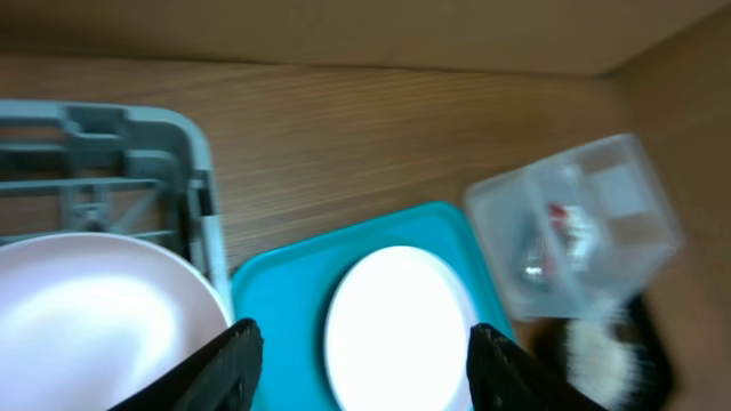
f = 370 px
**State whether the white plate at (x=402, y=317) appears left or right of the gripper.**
Right, no doubt.

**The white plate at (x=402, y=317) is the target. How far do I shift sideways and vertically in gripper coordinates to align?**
Move the gripper 37 mm to the right and 196 mm down.

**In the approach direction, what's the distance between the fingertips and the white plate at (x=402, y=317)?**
Approximately 219 mm.

